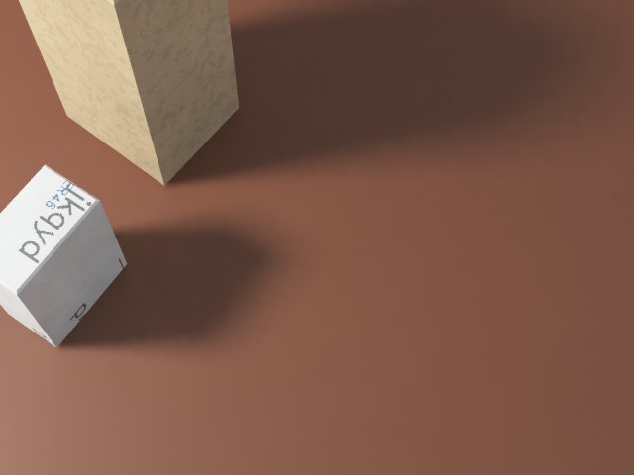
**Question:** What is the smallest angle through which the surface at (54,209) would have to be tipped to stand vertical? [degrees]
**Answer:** 90°

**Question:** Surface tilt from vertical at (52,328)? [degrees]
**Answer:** 0°

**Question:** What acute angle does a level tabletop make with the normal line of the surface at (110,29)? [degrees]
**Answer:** 0°

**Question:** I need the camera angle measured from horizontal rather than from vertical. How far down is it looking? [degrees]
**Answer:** 65°

